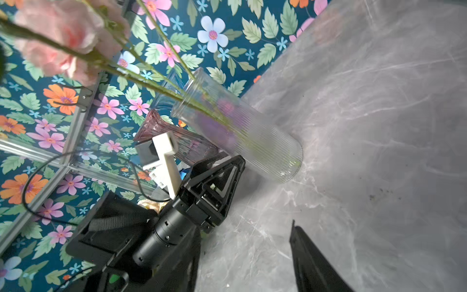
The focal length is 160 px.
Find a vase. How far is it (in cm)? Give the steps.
Pixel: (218, 114)
Edge pixels: (183, 89), (296, 172)
Size in the image = √((296 − 183)² + (172 − 89)²) = 140 px
Actual size ≈ 20.4 cm
Distance from the camera = focal length × actual size ÷ size in the image = 160 × 20.4 ÷ 140 = 23.3 cm
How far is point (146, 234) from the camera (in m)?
0.228
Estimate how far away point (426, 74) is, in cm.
19.2
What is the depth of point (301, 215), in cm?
23.1
